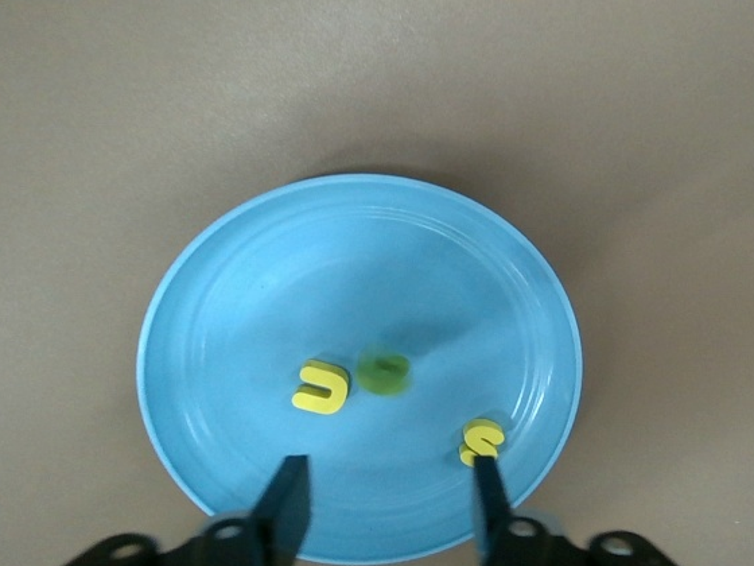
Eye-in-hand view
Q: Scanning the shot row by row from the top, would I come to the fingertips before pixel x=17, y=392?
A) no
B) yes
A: A
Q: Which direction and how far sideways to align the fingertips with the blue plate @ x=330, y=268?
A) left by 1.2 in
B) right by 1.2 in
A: A
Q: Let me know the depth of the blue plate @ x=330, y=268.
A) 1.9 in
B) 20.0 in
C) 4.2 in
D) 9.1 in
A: D
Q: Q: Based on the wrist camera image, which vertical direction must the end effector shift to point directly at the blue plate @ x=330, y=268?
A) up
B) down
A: A
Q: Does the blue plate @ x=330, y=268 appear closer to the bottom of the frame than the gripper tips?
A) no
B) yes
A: A
